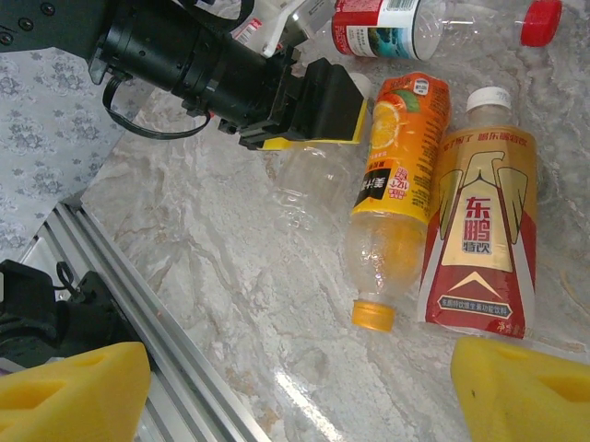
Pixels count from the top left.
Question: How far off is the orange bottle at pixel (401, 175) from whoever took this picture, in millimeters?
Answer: That's 264 millimeters.

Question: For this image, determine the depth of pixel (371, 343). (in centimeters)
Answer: Approximately 29.0 centimeters.

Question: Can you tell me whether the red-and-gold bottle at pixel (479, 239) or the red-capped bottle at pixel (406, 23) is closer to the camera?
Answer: Should be the red-and-gold bottle.

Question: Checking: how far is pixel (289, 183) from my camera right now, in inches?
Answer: That's 15.3 inches.

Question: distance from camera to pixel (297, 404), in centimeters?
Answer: About 30.3 centimeters.

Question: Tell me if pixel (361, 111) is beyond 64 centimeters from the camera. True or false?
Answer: False.

